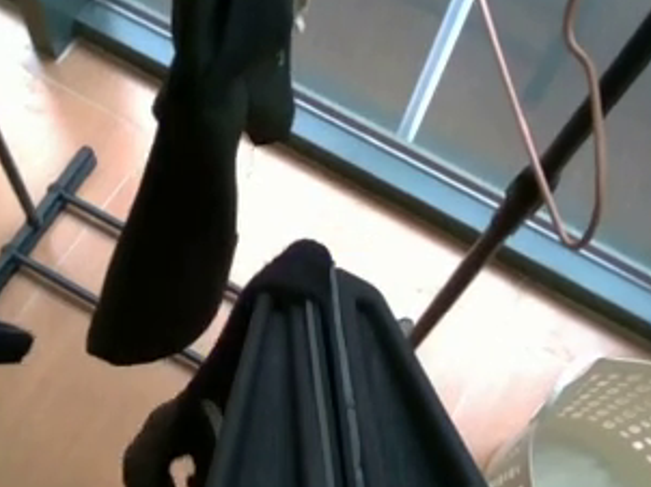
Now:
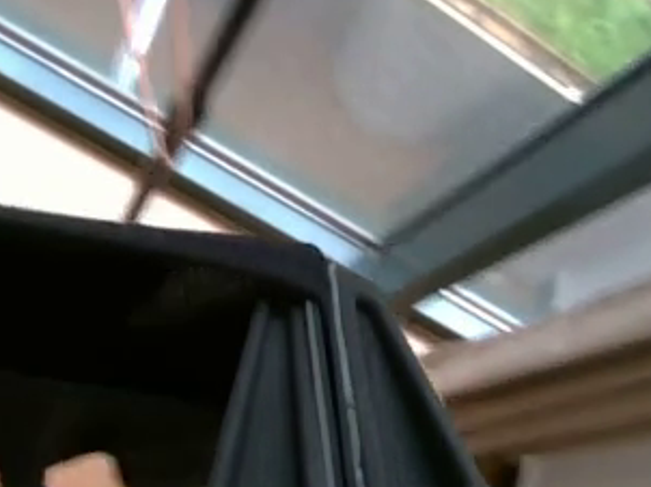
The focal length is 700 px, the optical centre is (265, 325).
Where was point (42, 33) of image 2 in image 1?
[353, 107]
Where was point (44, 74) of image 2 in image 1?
[357, 145]
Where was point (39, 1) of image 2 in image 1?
[353, 79]
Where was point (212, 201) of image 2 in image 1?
[515, 261]
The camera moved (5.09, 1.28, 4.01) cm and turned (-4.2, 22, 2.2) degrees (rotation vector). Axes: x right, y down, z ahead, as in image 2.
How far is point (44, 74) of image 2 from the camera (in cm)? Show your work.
Match in image 1: (357, 145)
Lens distortion: small
With the camera's turn undone = (357, 145) rotated by (4.2, -22, -2.2) degrees = (74, 85)
Parallax in x = 74 − 44 = 30 px
Pixels from centre = 74 − 265 = -191 px
Depth = (focal length × move right − pixels from centre × move ahead) / parallax = (700 × 5.09 − (-191) × 4.01) / 30 = (3563 − (-765.91)) / 30 = 4328.91 / 30 = 144.3 cm
